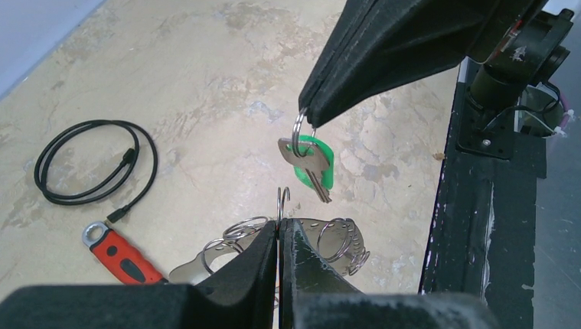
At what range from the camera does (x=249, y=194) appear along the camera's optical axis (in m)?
0.435

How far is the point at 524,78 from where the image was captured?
0.366 m

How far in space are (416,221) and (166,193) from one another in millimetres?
326

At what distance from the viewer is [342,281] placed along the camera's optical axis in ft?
0.256

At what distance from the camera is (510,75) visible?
376mm

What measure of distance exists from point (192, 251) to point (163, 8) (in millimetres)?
515

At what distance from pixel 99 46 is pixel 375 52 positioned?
66.0cm

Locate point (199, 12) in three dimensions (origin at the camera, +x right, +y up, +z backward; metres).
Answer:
(-0.179, 0.298, -0.654)

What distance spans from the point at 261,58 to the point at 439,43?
0.458 m

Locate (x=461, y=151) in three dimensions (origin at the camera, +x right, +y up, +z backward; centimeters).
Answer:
(23.3, 1.7, -43.6)

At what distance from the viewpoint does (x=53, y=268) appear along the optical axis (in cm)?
40.6

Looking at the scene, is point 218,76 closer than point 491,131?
No

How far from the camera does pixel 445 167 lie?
43.0 centimetres

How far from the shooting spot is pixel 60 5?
0.654m

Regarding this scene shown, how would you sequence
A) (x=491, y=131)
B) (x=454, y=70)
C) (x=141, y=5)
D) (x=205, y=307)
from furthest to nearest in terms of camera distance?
(x=141, y=5)
(x=454, y=70)
(x=491, y=131)
(x=205, y=307)

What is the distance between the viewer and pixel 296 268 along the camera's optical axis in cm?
9.0

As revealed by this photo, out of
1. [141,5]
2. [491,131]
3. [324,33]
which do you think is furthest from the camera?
[141,5]

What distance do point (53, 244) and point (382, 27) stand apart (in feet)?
1.572

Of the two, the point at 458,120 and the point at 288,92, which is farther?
the point at 288,92

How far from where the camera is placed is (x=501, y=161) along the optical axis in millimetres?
422

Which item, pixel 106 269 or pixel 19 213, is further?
pixel 19 213

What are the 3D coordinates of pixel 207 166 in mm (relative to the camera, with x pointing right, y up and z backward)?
(-115, -3, -463)
